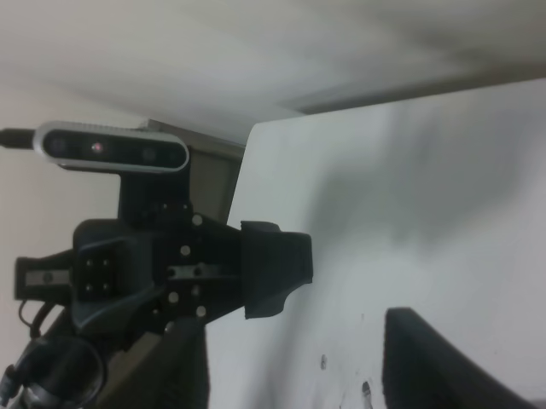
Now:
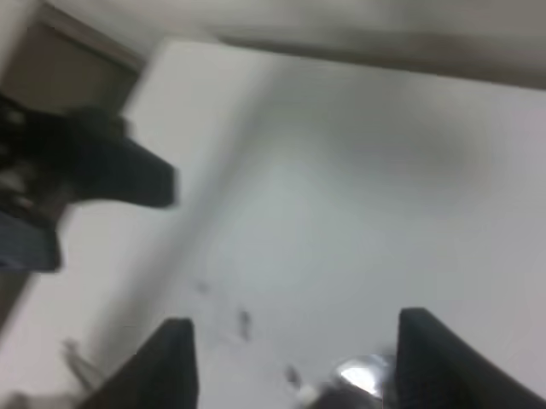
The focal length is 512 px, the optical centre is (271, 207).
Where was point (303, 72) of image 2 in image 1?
[367, 122]
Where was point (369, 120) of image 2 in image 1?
[436, 151]
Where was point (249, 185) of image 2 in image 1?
[338, 245]
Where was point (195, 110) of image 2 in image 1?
[283, 184]
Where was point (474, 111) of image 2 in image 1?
[538, 113]
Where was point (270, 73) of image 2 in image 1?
[340, 132]
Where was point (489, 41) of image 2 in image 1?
[539, 37]
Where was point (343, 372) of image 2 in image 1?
out of view
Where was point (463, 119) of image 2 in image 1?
[529, 125]
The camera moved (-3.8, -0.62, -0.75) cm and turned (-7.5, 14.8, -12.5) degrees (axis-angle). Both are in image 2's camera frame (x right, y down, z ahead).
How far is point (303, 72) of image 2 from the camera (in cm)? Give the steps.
Same point in image 1: (367, 122)
Lens distortion: small
Corrected for the turn = (367, 122) rotated by (7.5, -14.8, 12.5) degrees = (259, 63)
Shift in x = 259 - 303 = -44 px
Pixels from centre = 259 - 271 = -12 px
Depth = (focal length * move right - pixels from centre * move ahead) / shift = (512 * (-3.8) - (-12) * (-0.75)) / (-44) = (-1945.6 - 9) / (-44) = -1954.6 / (-44) = 44.4 cm
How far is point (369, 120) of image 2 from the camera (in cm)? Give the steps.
Same point in image 1: (436, 151)
Lens distortion: small
Corrected for the turn = (436, 151) rotated by (7.5, -14.8, 12.5) degrees = (316, 109)
Shift in x = 316 - 369 = -53 px
Pixels from centre = 316 - 271 = 45 px
Depth = (focal length * move right - pixels from centre * move ahead) / shift = (512 * (-3.8) - 45 * (-0.75)) / (-53) = (-1945.6 - (-33.75)) / (-53) = -1911.85 / (-53) = 36.1 cm
